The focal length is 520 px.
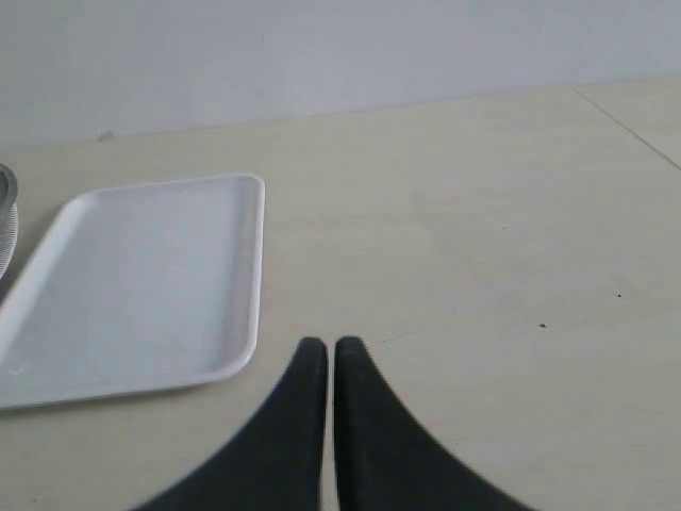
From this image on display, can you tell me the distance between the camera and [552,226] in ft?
1.449

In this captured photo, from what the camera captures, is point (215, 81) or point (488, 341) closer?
point (488, 341)

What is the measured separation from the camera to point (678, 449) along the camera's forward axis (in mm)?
271

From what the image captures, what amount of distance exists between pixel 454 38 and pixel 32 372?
1.791 feet

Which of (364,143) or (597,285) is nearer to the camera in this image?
(597,285)

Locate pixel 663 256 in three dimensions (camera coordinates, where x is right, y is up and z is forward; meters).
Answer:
(0.244, -0.017, 0.398)

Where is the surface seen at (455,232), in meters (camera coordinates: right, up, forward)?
(0.099, 0.001, 0.446)

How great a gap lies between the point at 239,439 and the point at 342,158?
51.2 cm

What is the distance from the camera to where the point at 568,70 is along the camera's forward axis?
665 millimetres

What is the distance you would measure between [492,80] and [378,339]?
44.2cm

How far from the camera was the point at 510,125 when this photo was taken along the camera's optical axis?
610mm

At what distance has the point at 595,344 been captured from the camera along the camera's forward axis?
0.334 m

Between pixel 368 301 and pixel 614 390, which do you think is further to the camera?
pixel 368 301

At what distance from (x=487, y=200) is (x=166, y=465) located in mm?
340

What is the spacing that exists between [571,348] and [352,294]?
5.92 inches

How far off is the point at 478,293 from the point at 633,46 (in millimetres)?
466

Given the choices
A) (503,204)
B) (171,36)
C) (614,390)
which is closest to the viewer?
(614,390)

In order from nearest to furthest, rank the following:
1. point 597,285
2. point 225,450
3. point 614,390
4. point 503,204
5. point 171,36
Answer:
point 225,450 < point 614,390 < point 597,285 < point 503,204 < point 171,36

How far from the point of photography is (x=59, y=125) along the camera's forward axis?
0.649m

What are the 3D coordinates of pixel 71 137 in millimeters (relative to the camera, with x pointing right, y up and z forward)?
(-334, 120, 661)

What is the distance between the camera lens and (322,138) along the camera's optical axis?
620mm

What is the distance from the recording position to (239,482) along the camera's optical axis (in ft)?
0.210

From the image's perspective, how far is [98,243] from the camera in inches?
18.63
